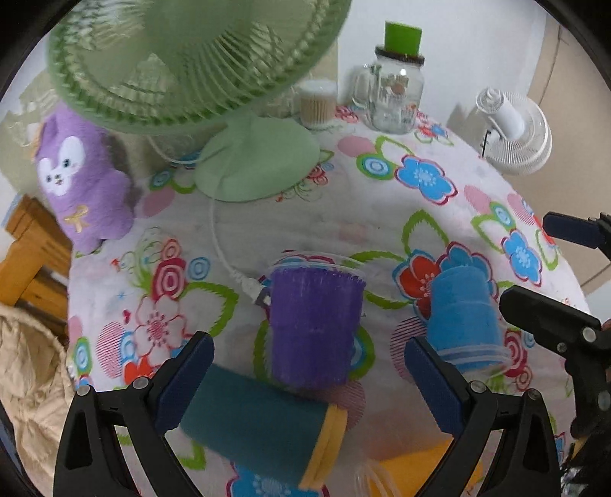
| the flowered tablecloth at column 344, row 214 depth from viewpoint | 241 mm. |
| nearer item, the blue cup at column 464, row 321 vs the point at column 284, row 253 | The blue cup at column 464, row 321. |
| the flowered tablecloth at column 344, row 214 to the purple cup at column 315, row 325 dist | 144 mm. |
| Euclidean the blue cup at column 464, row 321–the point at column 284, row 253 | 166 mm. |
